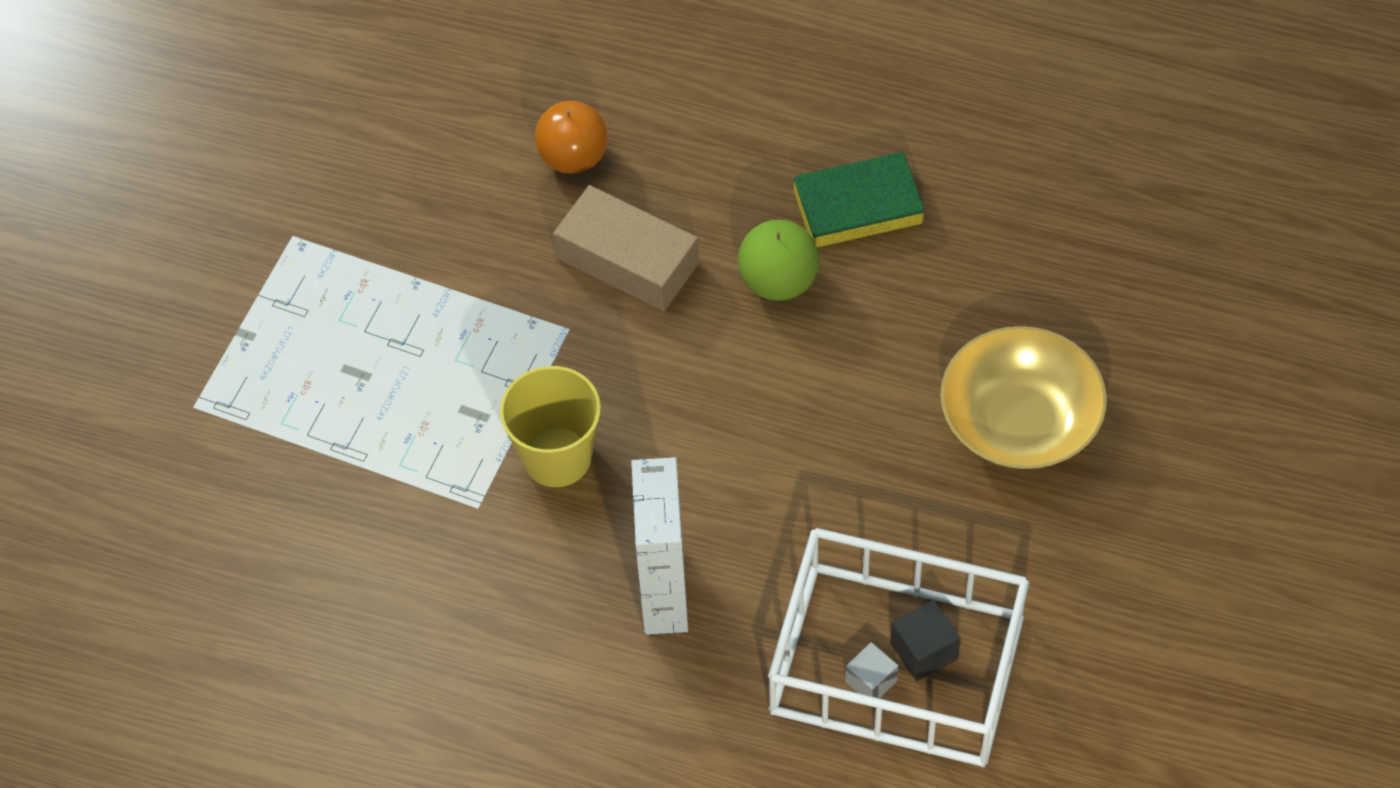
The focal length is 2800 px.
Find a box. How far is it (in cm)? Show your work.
Location: (626, 247)
Endpoints: (565, 217), (687, 277)
Apparent size = sqrt((687 - 565)^2 + (277 - 217)^2) = 136 px
Real size: about 13.2 cm
Depth = focal length * real size / apparent size = 2800 * 13.2 / 136 = 271.8 cm
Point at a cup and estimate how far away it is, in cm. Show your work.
Location: (552, 423)
Endpoints: (530, 370), (582, 474)
Apparent size = sqrt((582 - 530)^2 + (474 - 370)^2) = 116 px
Real size: about 10.6 cm
Depth = focal length * real size / apparent size = 2800 * 10.6 / 116 = 255.9 cm
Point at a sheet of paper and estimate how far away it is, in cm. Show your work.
Location: (379, 370)
Endpoints: (244, 319), (499, 410)
Apparent size = sqrt((499 - 244)^2 + (410 - 319)^2) = 271 px
Real size: about 26.9 cm
Depth = focal length * real size / apparent size = 2800 * 26.9 / 271 = 277.9 cm
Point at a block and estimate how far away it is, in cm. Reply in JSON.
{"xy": [871, 672], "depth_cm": 245.0}
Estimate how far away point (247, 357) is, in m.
2.67
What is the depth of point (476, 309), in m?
2.69
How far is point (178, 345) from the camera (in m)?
2.68
